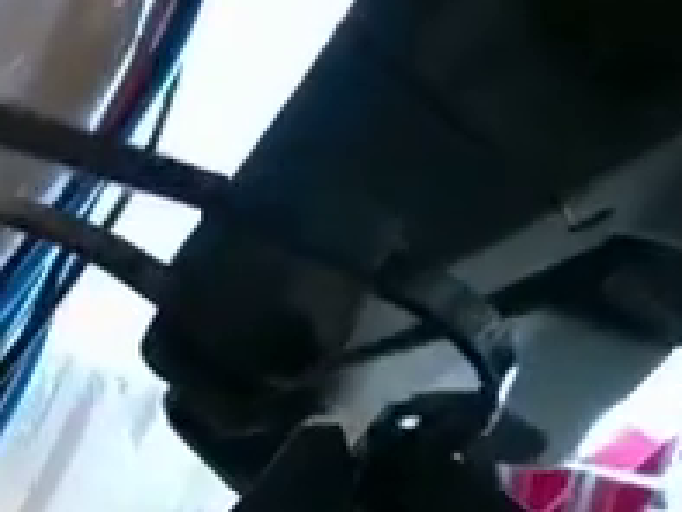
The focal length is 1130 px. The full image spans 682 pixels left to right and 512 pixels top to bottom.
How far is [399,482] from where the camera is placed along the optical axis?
89 mm

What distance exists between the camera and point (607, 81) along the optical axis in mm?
121

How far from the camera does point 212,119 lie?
10.90 inches

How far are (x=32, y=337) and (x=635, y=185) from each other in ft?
0.374

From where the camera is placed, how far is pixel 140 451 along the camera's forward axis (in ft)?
0.877

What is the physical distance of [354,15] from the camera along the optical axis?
117 millimetres

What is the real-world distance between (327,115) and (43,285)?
0.328ft

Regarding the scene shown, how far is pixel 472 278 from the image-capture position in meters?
0.108

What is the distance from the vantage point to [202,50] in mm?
261

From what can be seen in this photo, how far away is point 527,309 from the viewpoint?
0.140 m

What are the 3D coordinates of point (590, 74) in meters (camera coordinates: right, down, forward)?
(0.026, -0.019, 0.122)

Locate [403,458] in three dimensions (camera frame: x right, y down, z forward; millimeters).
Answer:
(5, 17, 93)

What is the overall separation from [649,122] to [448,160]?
24 millimetres

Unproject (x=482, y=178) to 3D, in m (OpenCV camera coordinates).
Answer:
(0.013, -0.007, 0.109)

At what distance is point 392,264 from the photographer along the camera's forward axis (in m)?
0.100
